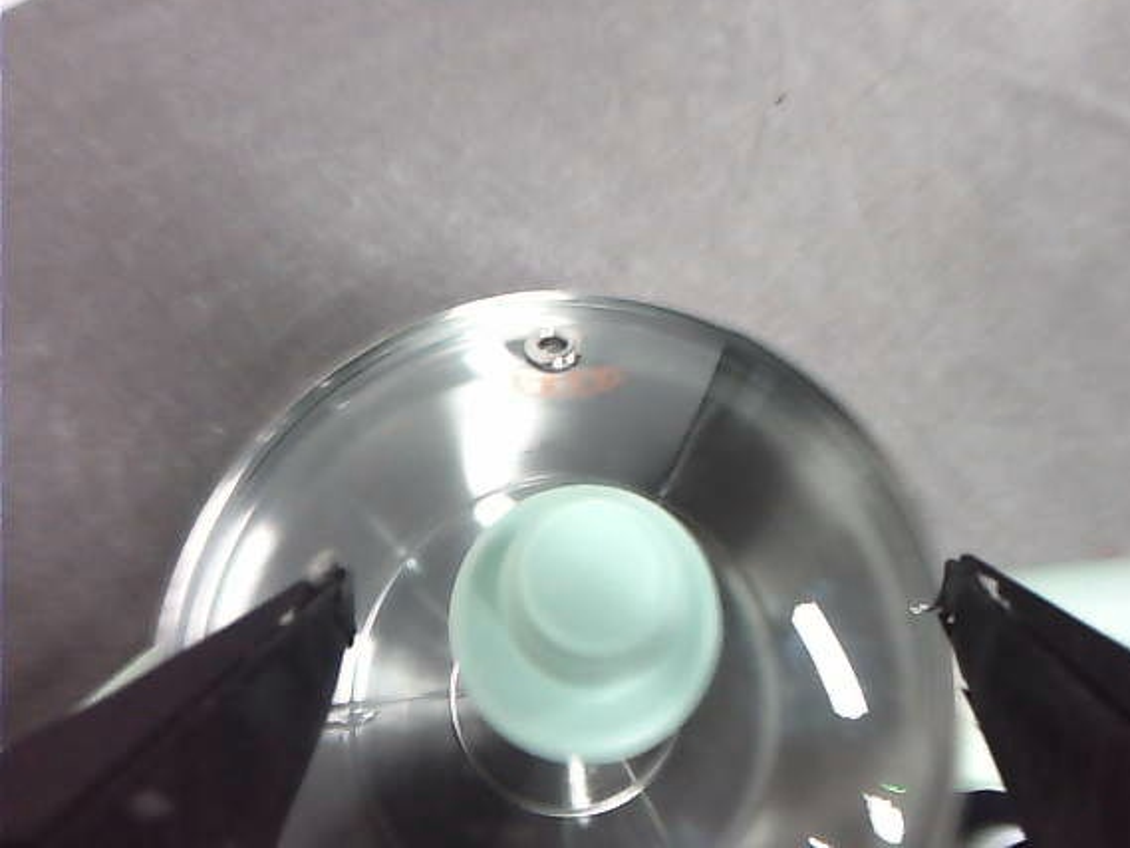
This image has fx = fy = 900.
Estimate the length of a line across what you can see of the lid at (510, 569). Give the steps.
True size ≈ 15.5 cm
Edges: (175, 569), (928, 569)
Size in the image = 928 - 175 = 753 px
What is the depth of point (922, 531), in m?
0.203
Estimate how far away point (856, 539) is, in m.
0.212
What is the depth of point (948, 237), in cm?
42.8
